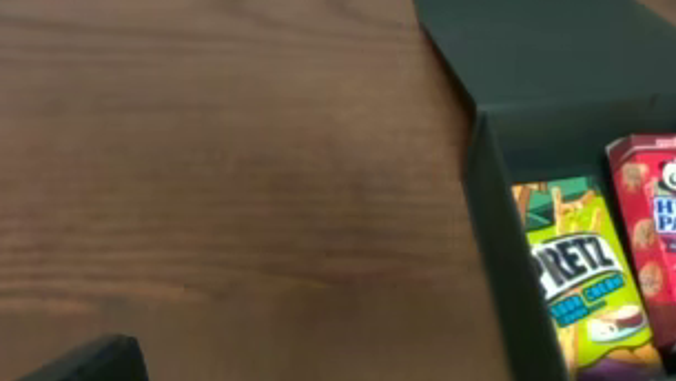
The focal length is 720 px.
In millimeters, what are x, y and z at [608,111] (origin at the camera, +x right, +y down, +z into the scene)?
(178, -51, 451)

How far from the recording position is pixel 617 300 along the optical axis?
421 mm

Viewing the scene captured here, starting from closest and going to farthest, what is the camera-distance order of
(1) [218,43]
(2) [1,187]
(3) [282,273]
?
(3) [282,273]
(2) [1,187]
(1) [218,43]

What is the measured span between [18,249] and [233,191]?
0.13 metres

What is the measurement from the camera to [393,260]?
0.48m

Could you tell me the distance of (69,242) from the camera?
0.48 m

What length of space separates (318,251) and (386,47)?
18.5cm

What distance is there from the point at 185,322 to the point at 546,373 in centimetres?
21.3

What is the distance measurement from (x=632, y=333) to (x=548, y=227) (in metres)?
0.08

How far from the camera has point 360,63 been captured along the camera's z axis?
1.845 ft

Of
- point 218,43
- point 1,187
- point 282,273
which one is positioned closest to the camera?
point 282,273

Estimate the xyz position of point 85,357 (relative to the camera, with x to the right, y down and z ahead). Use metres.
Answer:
(-0.029, 0.019, 0.093)

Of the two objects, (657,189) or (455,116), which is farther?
(455,116)

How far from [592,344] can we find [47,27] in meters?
0.46

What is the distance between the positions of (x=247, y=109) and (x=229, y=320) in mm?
158

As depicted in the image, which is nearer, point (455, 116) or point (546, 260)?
point (546, 260)

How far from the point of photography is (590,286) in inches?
16.76

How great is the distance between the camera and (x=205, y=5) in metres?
0.59

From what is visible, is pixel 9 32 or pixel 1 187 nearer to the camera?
pixel 1 187

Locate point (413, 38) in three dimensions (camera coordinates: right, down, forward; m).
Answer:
(0.061, -0.123, 0.577)

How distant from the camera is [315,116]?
0.54 metres

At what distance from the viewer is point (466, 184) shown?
0.50 meters

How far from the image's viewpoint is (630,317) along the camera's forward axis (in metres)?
0.41
